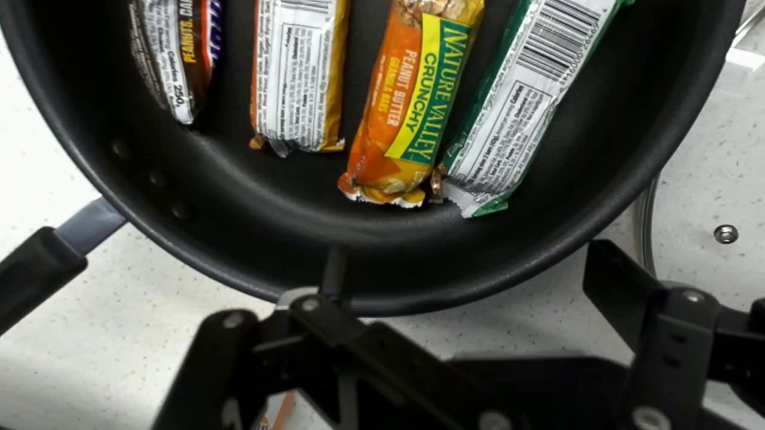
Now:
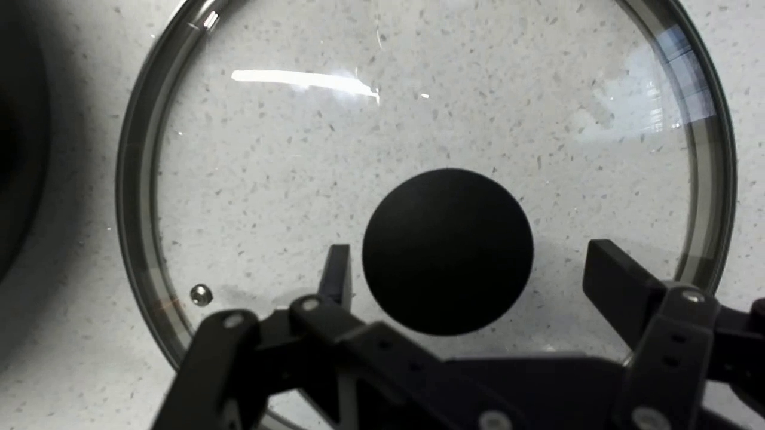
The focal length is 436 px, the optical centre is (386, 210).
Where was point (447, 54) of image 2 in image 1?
out of view
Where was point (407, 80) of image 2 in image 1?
out of view
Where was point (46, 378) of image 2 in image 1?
hidden
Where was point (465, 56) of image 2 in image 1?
out of view
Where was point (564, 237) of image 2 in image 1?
out of view
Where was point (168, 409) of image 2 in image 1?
on the gripper
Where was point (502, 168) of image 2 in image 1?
out of view
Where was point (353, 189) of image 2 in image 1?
out of view
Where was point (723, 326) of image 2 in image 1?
on the gripper
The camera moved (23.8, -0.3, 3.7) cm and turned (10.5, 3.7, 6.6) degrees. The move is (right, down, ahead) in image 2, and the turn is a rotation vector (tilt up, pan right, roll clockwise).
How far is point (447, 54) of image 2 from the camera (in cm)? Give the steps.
Same point in image 1: out of view, so can't triangulate
Depth ≈ 19.8 cm
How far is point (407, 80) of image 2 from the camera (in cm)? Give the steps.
Same point in image 1: out of view, so can't triangulate
Depth ≈ 20.0 cm
